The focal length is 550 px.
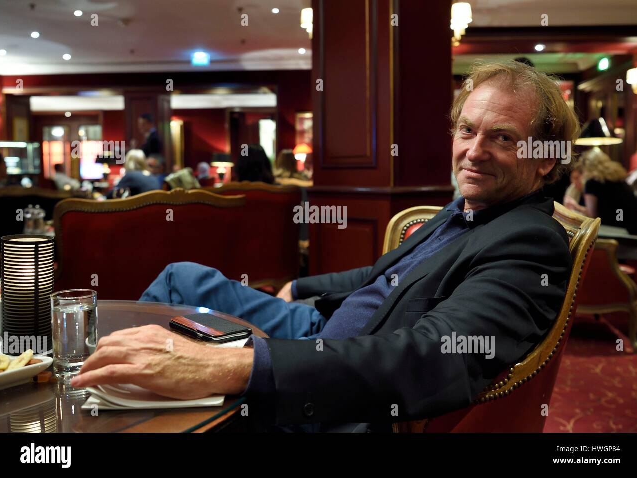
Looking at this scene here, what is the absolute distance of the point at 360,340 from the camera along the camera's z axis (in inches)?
36.8

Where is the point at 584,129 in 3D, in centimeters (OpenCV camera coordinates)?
(249, -102, 516)

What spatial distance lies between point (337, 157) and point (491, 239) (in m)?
2.74

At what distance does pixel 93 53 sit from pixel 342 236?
26.2 feet

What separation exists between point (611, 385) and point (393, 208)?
5.08 ft

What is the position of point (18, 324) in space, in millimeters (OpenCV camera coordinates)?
(-555, 158, 1023)

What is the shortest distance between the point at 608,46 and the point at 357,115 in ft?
20.2

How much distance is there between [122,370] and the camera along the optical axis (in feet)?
2.65

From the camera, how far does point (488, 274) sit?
3.44 ft

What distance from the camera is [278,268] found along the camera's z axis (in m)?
4.47

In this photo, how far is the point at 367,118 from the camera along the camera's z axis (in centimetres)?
361

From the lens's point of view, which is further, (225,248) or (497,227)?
(225,248)

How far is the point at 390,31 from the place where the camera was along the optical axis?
11.3 feet

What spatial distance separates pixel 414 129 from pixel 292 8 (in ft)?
13.6

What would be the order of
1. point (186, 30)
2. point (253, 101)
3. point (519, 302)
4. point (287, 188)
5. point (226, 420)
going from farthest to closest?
point (253, 101) > point (186, 30) > point (287, 188) > point (519, 302) > point (226, 420)

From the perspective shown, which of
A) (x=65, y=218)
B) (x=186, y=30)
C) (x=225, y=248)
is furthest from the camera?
(x=186, y=30)

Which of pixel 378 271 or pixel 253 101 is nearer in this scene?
pixel 378 271

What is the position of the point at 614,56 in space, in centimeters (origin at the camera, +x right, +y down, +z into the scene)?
(484, -299, 902)

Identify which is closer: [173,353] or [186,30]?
[173,353]

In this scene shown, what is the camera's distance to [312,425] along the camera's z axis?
1.18m

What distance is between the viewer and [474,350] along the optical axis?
38.6 inches

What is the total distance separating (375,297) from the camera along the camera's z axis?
1.50m

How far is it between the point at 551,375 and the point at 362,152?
263cm
